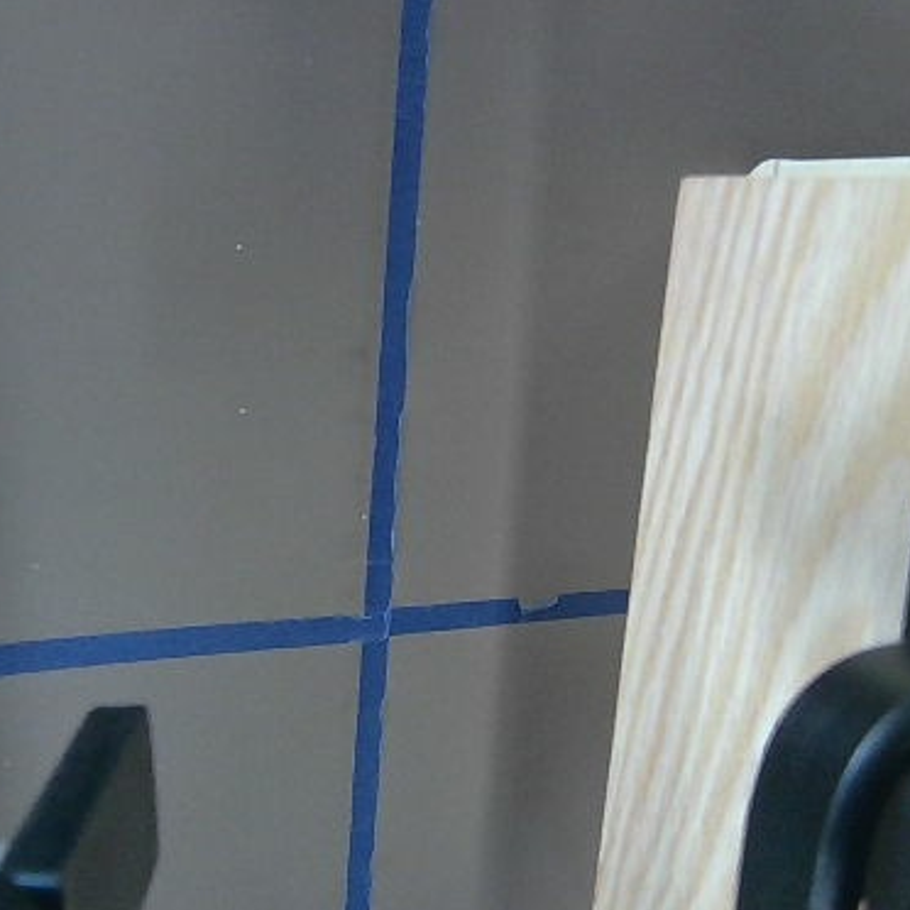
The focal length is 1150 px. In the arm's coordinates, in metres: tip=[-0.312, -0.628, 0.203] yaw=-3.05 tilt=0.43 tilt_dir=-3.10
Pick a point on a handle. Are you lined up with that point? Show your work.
Handle: at (842, 830)
Going straight down, the gripper lands at: (182, 448)
Offset right in the image ~ 0.026 m
Offset up in the image ~ 0.000 m
Image right, in the arm's axes = (cos(yaw), sin(yaw)) = (cos(-3.05), sin(-3.05)) = (-0.996, -0.091)
Image up, in the arm's axes = (-sin(yaw), cos(yaw)) = (0.091, -0.996)
Move = offset right * image right + offset up * image up = 0.026 * (-0.996, -0.091) + 0.000 * (0.091, -0.996) = (-0.026, -0.002) m
New position = tip + move = (-0.312, -0.628) + (-0.026, -0.002) = (-0.338, -0.630) m
Length of the move = sqrt((-0.026)**2 + (-0.002)**2) = 0.026 m
Lined up (within 0.02 m)? 0.026 >= 0.02, so no
